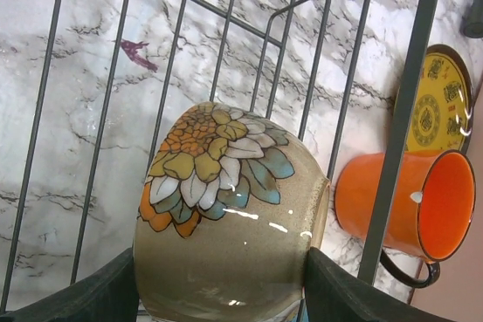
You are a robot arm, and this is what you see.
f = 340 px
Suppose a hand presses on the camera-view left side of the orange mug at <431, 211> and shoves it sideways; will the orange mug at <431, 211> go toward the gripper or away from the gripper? away from the gripper
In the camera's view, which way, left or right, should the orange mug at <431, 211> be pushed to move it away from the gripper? right
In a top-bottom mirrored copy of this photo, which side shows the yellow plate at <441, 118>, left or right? right
